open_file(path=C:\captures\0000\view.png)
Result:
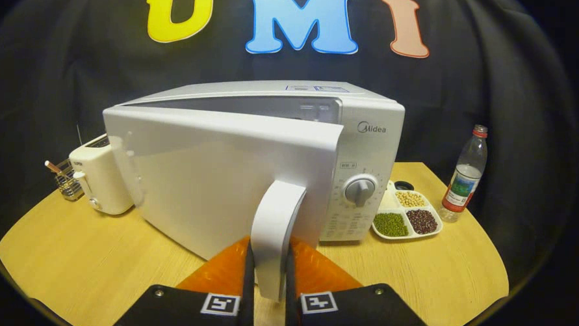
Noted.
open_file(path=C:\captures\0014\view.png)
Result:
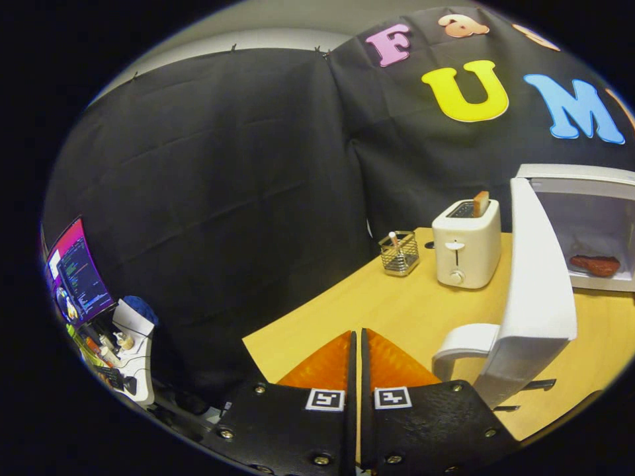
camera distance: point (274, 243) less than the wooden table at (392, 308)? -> No
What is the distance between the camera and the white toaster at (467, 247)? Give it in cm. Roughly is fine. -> 32 cm
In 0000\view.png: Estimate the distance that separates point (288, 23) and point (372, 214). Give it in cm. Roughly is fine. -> 62 cm
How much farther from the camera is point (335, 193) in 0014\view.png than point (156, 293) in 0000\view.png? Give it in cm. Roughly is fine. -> 83 cm
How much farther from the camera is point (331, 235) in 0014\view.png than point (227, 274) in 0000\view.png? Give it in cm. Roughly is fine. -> 81 cm
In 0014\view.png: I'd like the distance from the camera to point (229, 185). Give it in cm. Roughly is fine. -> 70 cm
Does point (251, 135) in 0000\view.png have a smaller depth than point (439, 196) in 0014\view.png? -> Yes
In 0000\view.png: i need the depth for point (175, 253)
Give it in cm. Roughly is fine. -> 27 cm
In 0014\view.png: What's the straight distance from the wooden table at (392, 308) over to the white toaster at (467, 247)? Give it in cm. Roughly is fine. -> 21 cm
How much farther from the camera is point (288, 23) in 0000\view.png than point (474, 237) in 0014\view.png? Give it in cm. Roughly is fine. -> 21 cm
